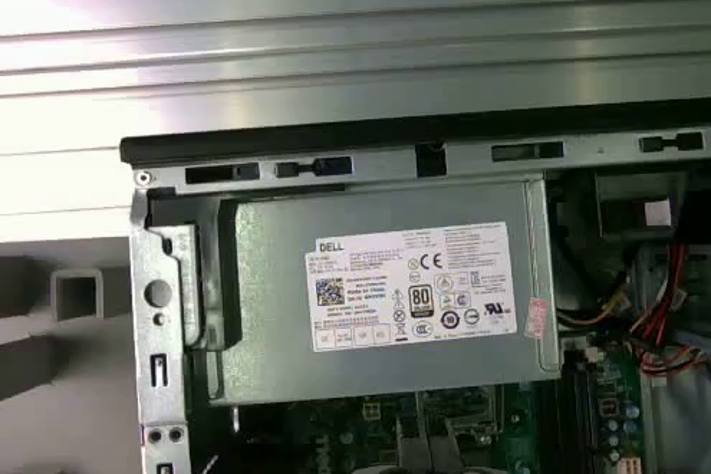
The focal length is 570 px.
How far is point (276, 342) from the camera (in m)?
0.213
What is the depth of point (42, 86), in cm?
37.5
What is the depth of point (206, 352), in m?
0.212
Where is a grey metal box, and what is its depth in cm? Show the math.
Location: (273, 365)
Opposite edges: (240, 302), (550, 276)
Size in pixels = sqrt((550 - 240)^2 + (302 - 276)^2) = 311 px
Physical size: about 11.8 cm
Depth = focal length * physical size / size in pixels = 570 * 11.8 / 311 = 21.6 cm
